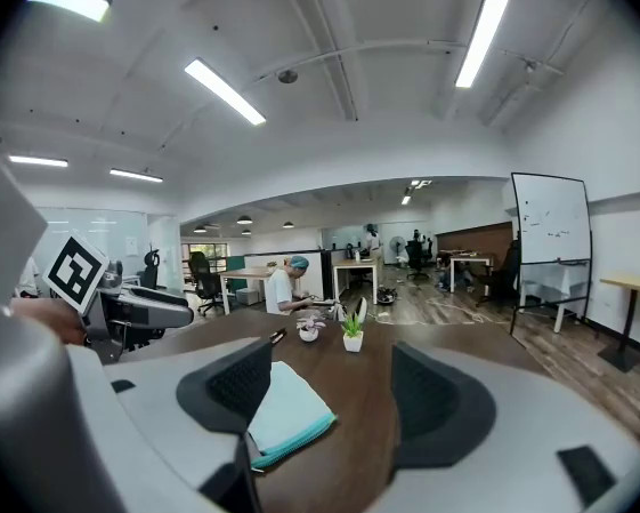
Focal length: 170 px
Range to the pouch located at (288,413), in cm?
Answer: 25.0 cm
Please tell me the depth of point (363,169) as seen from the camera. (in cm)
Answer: 264.5 cm
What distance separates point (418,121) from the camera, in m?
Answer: 2.265 m
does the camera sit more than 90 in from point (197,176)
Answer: yes
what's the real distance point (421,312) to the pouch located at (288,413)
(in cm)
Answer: 262.6 cm
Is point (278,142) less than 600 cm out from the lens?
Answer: yes
